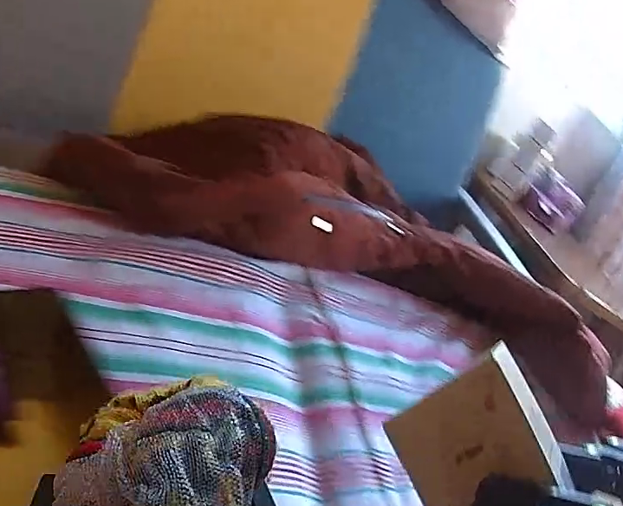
Which one is more distant from the lens: pixel (29, 382) or pixel (16, 230)?
a) pixel (29, 382)
b) pixel (16, 230)
=> b
Which one is more distant from the lens: pixel (183, 61) or pixel (340, 180)?
a) pixel (183, 61)
b) pixel (340, 180)
=> a
Which one is more distant from the lens: pixel (158, 104) or pixel (362, 446)?
a) pixel (158, 104)
b) pixel (362, 446)
=> a
What's the camera depth reading for pixel (125, 39)?
a) 0.473m
b) 0.847m
=> b
